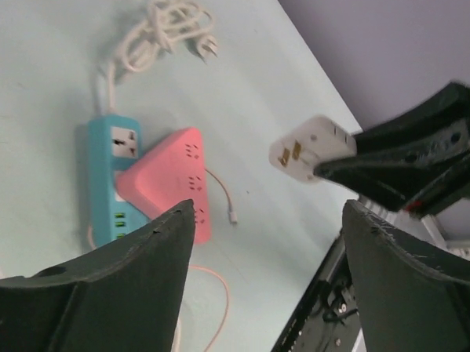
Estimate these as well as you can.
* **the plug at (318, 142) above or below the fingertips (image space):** above
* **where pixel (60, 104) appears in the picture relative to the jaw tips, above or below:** above
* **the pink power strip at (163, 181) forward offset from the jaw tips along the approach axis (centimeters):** 15.0
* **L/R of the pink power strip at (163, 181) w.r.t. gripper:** left
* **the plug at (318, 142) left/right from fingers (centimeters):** 3.9 to the right
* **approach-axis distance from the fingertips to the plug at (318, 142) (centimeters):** 10.3
